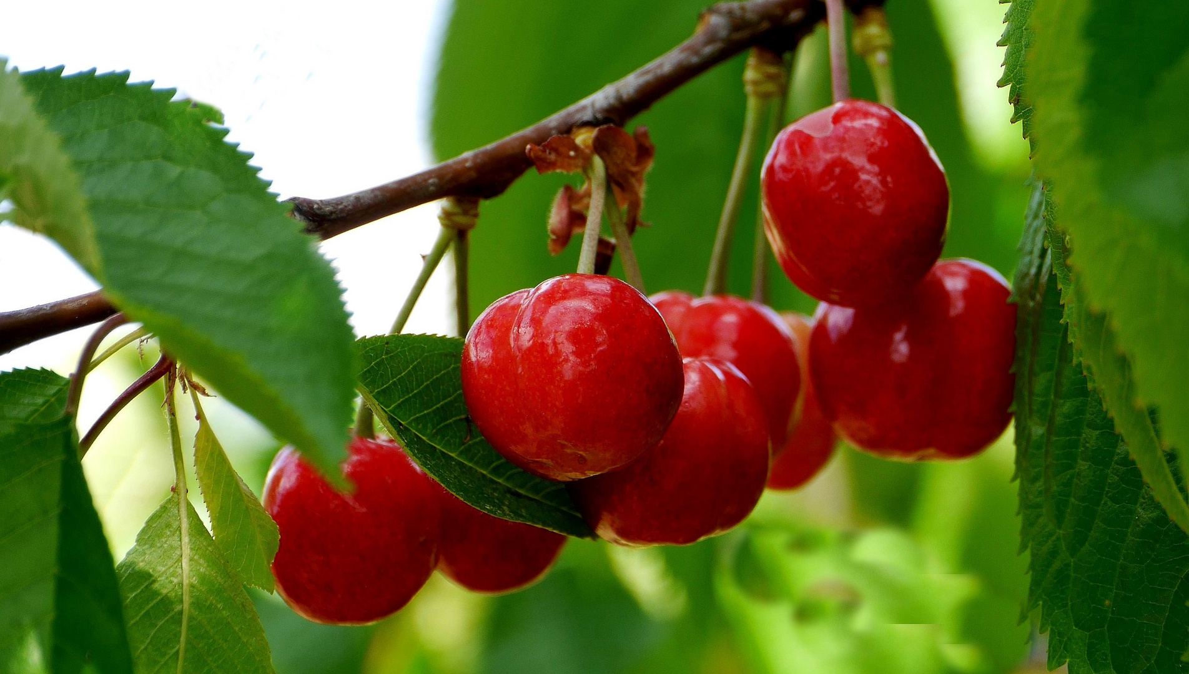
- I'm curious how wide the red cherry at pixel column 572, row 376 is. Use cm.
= 2.1
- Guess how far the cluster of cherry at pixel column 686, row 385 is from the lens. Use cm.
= 16.8
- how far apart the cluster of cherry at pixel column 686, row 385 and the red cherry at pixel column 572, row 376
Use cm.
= 2.1
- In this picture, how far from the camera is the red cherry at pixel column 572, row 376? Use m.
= 0.151
